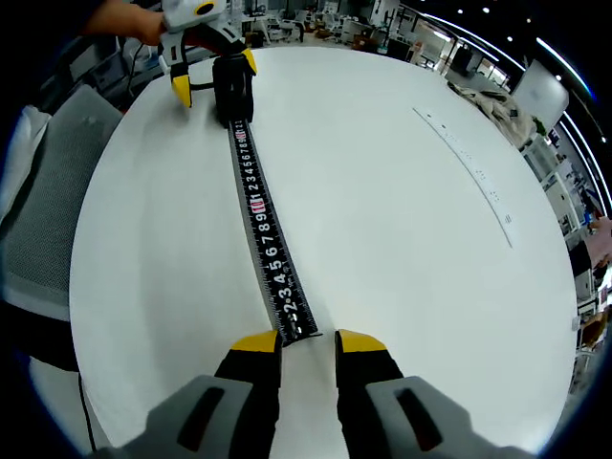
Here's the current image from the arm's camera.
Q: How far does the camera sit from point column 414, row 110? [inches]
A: 11
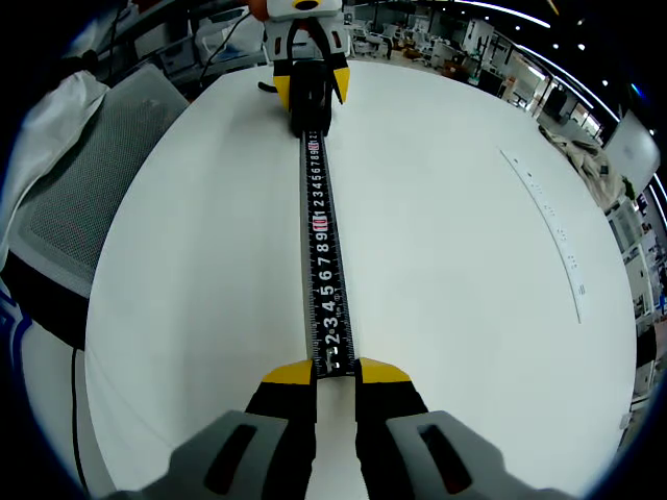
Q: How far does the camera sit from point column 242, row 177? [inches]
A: 8
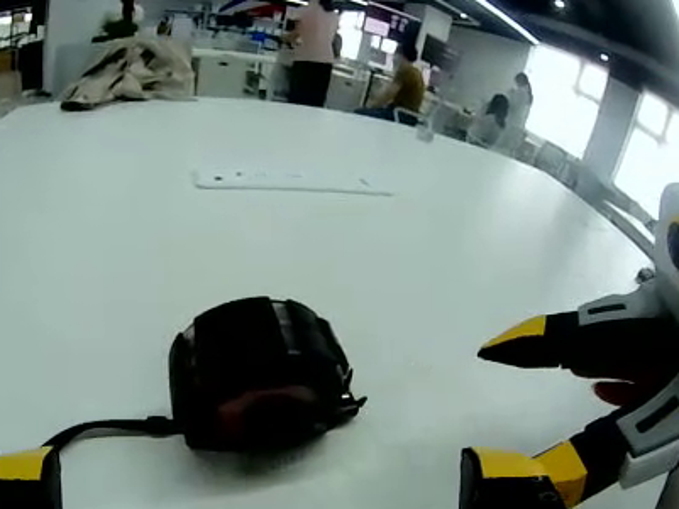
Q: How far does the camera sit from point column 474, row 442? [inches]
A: 9
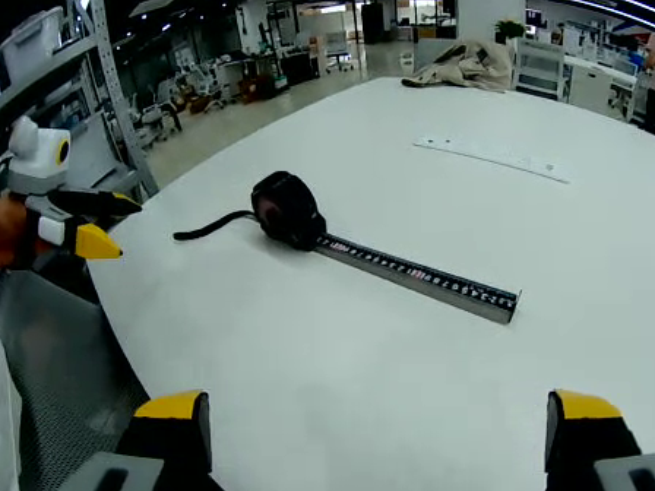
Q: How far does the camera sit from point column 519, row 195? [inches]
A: 15
